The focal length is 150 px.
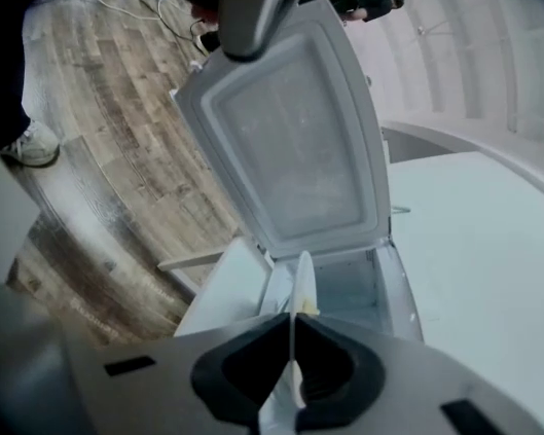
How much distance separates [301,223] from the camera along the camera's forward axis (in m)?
0.259

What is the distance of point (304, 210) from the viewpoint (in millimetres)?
245

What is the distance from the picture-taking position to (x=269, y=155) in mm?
217

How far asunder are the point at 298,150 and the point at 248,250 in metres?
0.195

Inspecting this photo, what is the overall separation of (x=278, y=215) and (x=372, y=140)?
17.9 cm

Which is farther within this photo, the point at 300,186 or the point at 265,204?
the point at 265,204

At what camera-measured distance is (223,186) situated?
256mm

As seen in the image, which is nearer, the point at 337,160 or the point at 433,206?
the point at 337,160

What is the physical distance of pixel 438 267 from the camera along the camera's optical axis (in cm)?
35.9

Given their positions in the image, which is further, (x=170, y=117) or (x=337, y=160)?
(x=170, y=117)

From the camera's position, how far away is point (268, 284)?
0.285m

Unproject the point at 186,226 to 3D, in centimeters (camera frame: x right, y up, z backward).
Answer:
(-36.3, -3.3, -63.4)

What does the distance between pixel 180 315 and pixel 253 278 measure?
465 millimetres

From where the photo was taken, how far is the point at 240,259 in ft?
0.883

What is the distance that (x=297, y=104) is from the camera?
6.71 inches

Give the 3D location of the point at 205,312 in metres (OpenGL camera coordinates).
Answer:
(-0.095, -0.126, -0.186)

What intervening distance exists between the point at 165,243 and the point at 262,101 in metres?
0.576

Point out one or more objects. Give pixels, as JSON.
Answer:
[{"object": "plate", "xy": [301, 276]}]
